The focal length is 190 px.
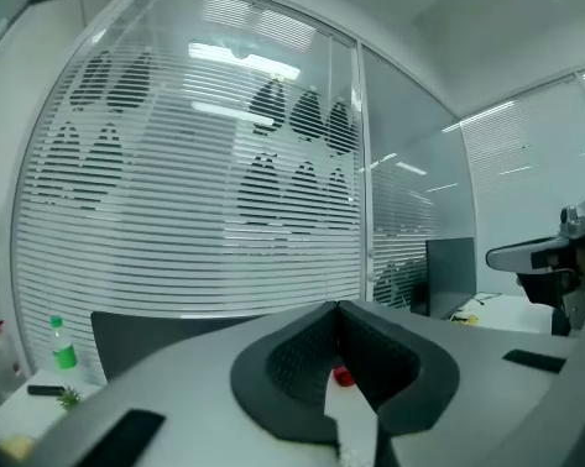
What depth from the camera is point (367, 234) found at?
660mm

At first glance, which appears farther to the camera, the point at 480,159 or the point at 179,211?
the point at 480,159

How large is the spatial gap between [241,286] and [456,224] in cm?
134.7

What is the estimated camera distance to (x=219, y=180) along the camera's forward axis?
553 millimetres

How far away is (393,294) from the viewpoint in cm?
75.3

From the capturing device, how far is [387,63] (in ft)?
2.55

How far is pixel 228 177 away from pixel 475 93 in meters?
2.09

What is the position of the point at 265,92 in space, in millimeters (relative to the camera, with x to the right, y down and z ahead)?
(-123, -519, 589)

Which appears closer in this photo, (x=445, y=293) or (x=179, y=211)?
(x=179, y=211)

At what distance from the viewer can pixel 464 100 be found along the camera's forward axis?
97.2 centimetres

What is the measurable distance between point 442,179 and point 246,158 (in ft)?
3.79

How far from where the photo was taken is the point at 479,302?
2.807 ft

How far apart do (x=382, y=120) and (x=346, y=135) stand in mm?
255

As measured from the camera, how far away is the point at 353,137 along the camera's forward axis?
715mm

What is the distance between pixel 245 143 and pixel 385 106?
29.57 inches

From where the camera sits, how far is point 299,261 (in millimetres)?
623

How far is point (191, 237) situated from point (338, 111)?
29.22 inches

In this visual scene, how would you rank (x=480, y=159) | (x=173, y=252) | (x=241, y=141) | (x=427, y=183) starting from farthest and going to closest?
(x=480, y=159), (x=427, y=183), (x=241, y=141), (x=173, y=252)

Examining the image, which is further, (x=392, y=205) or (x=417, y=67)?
(x=417, y=67)

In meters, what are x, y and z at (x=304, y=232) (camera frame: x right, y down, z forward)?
(0.041, -0.002, 0.638)

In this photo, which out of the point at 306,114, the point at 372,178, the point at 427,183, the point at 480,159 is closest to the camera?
the point at 306,114

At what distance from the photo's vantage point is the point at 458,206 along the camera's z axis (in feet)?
3.23

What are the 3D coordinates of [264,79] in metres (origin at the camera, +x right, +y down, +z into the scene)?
(-0.135, -0.576, 0.582)
